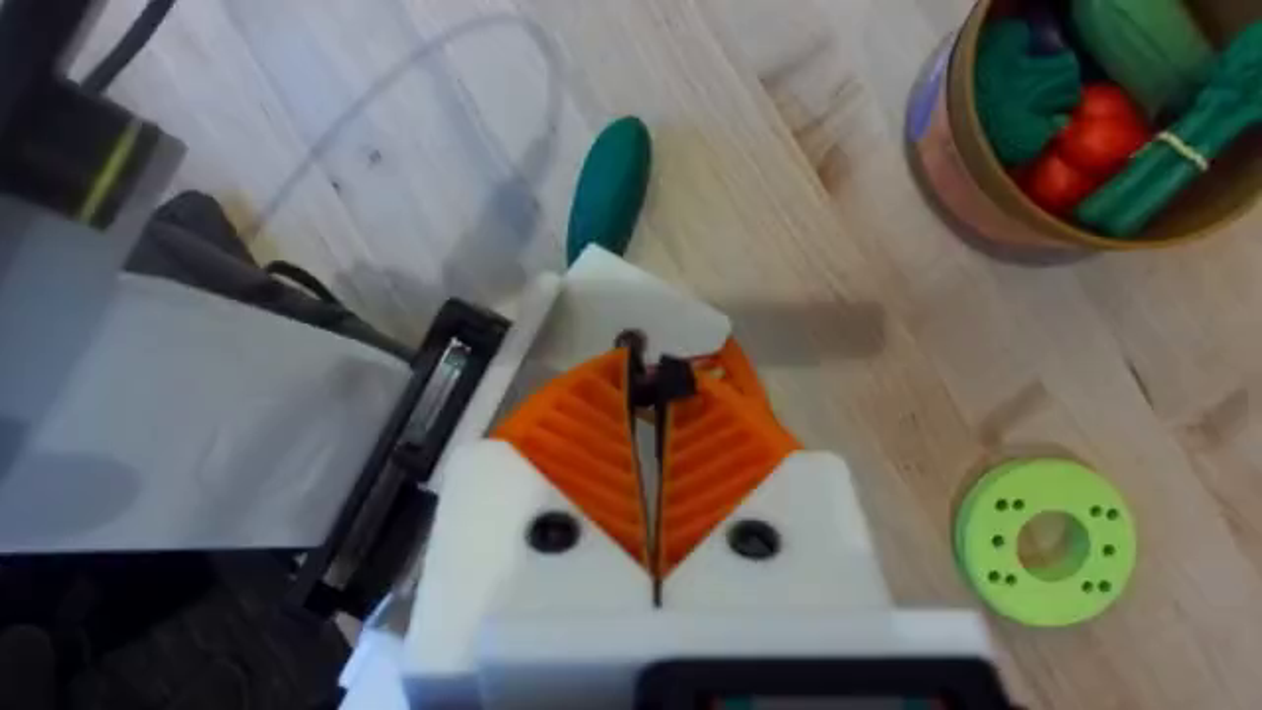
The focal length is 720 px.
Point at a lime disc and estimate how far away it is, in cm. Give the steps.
Location: (1044, 537)
Edges: (955, 543), (1134, 543)
Size in pixels = 1134 - 955 = 179 px
Physical size ≈ 9.1 cm
Depth = focal length × physical size / size in pixels = 720 × 9.1 / 179 = 36.6 cm
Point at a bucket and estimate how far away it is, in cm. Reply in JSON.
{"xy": [947, 160], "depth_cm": 33.1}
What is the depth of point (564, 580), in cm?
13.3
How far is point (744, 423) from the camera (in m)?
0.170
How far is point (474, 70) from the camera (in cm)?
39.2
